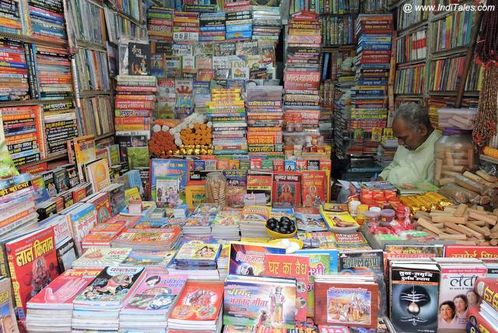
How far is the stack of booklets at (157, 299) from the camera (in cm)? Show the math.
Edges: (119, 330), (186, 276)
Real size ≈ 40.1 cm
Size in pixels = √((186 - 119)² + (330 - 276)²) = 86 px
Focal length ≈ 340 px
Depth = focal length × real size / size in pixels = 340 × 40.1 / 86 = 158.5 cm
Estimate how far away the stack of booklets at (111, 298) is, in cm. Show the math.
Edges: (73, 330), (144, 267)
Real size ≈ 44.1 cm
Size in pixels = √((144 - 73)² + (330 - 267)²) = 95 px
Depth = focal length × real size / size in pixels = 340 × 44.1 / 95 = 157.8 cm
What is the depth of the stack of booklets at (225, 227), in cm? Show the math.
Edges: (211, 225), (240, 225)
Real size ≈ 20.0 cm
Size in pixels = 240 - 211 = 29 px
Depth = focal length × real size / size in pixels = 340 × 20.0 / 29 = 234.5 cm
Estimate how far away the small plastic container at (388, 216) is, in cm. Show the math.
Edges: (379, 215), (395, 215)
Real size ≈ 10.3 cm
Size in pixels = 395 - 379 = 16 px
Depth = focal length × real size / size in pixels = 340 × 10.3 / 16 = 218.9 cm
